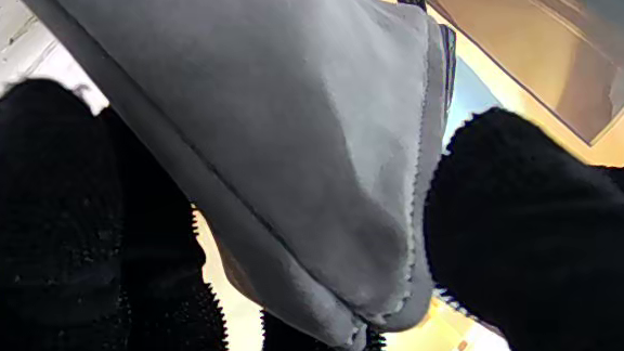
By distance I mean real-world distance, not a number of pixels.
how far apart the spot at pixel (322, 260) and the spot at pixel (346, 326)

1.4 centimeters

Range to the spot at pixel (322, 260)?

10.4 centimeters

Measure the spot at pixel (154, 35) to the spot at pixel (508, 72), straight line.

74.9 centimeters

Compute the depth of the spot at pixel (359, 298) in camera coordinates.

10.8 centimeters

Which has the larger depth value, the spot at pixel (452, 203) or the spot at pixel (508, 72)?

the spot at pixel (508, 72)

